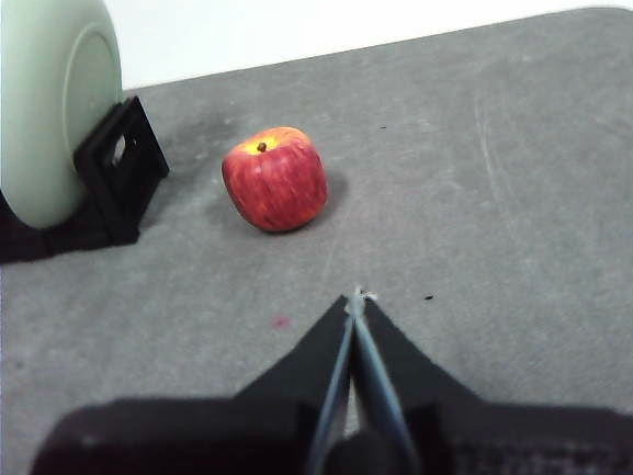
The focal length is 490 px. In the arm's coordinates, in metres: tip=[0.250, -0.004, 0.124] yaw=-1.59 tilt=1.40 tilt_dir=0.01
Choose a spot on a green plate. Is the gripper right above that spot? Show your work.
Green plate: pixel (54, 92)
Where the gripper would land: below the image
Gap right in the image ≈ -0.196 m
Gap up in the image ≈ 0.215 m
Image right, in the arm's axes = (cos(yaw), sin(yaw)) = (cos(-1.59), sin(-1.59)) = (-0.019, -1.000)
Image up, in the arm's axes = (-sin(yaw), cos(yaw)) = (1.000, -0.019)
Move = gap right × image right + gap up × image up = -0.196 × (-0.019, -1.000) + 0.215 × (1.000, -0.019) = (0.219, 0.192) m
Goal = tip + move = (0.250, -0.004) + (0.219, 0.192) = (0.469, 0.188) m
Distance to move = √(0.219² + 0.192²) = 0.291 m
Lined up (within 0.02 m)? 0.291 ≥ 0.02, so no
